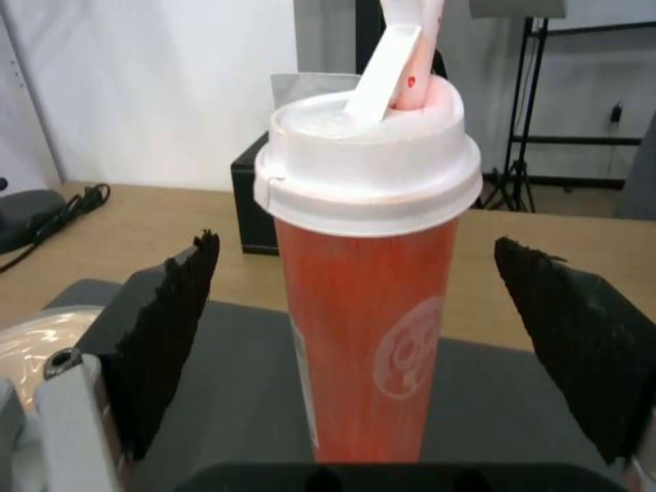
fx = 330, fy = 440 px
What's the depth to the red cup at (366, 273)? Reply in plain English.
From where the picture was taken, the red cup at (366, 273) is about 4.5 inches away.
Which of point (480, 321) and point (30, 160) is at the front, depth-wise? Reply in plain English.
Of point (480, 321) and point (30, 160), the lower depth value goes to point (480, 321).
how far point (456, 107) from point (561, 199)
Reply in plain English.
The vector from point (456, 107) to point (561, 199) has a length of 99.0 inches.
